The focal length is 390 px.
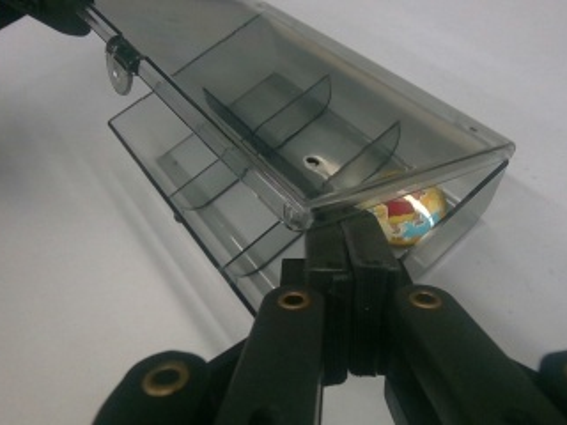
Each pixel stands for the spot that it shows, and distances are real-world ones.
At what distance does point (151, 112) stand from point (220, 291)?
0.12m

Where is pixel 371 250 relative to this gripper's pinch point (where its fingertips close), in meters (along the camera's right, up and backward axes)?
(0.006, -0.002, 0.030)

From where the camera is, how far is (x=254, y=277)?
8.11 inches

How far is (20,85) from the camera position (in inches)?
14.07

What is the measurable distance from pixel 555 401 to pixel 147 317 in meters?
0.20

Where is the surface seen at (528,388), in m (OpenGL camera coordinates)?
(0.032, -0.023, -0.049)

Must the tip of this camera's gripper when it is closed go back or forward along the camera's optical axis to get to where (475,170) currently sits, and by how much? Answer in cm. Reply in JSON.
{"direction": "forward", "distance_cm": 4.6}

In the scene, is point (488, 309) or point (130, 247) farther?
point (130, 247)

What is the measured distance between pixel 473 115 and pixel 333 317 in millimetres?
198

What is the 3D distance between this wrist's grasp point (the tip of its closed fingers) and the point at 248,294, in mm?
101

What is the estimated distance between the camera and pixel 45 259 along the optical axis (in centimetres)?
24.8

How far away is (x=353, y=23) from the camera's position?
29.6 cm

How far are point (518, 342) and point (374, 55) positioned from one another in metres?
0.20

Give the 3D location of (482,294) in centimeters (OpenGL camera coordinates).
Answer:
(9.3, -3.9, -17.6)

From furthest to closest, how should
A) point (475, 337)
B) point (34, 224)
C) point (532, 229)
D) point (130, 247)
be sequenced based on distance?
point (34, 224), point (130, 247), point (532, 229), point (475, 337)

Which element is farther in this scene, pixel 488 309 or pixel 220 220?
pixel 220 220

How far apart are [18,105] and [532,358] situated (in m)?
0.41

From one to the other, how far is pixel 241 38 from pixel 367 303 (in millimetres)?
223

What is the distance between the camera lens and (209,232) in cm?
22.8

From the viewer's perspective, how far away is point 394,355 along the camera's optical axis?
70mm

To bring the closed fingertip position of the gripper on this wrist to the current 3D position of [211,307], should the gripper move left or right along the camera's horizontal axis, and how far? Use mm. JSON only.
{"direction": "left", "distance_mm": 50}

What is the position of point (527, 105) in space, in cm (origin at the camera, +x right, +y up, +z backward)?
(14.4, 6.4, -22.2)

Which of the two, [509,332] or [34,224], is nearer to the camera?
[509,332]

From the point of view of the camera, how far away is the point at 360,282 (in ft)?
0.25

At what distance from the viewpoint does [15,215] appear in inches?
10.78

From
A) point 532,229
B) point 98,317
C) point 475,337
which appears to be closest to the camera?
point 475,337

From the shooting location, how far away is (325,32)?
298mm
